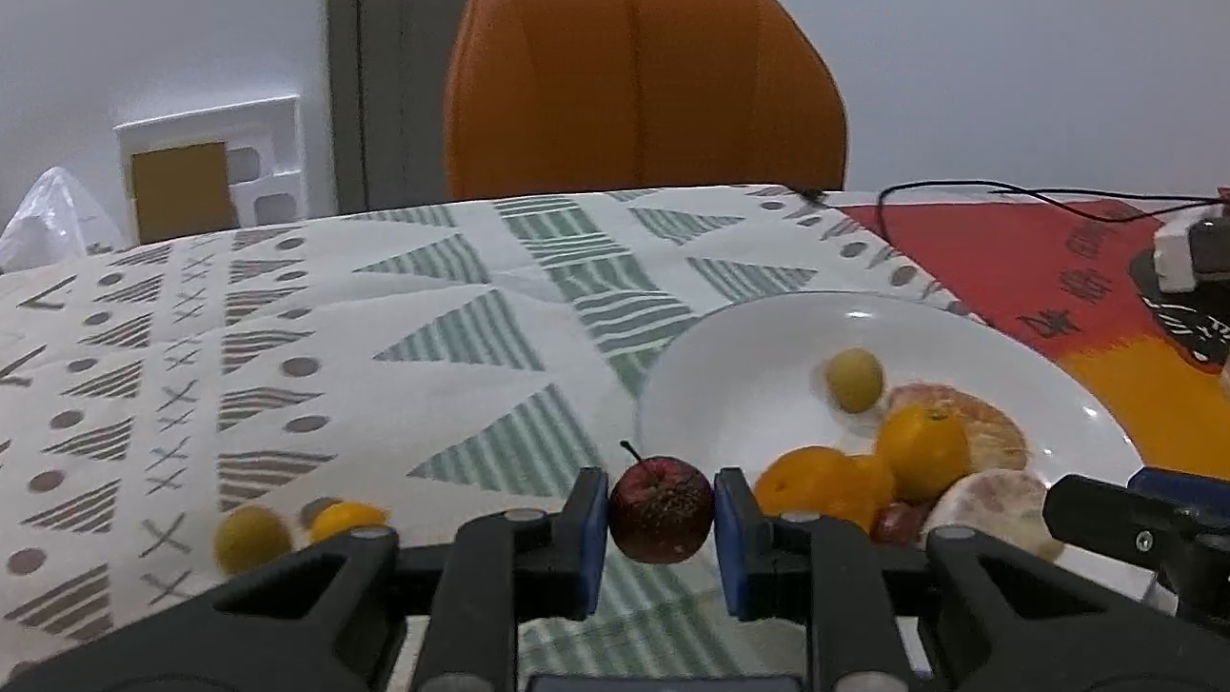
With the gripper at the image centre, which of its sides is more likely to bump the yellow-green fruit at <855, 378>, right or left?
Right.
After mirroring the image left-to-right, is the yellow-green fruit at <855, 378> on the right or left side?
Left.
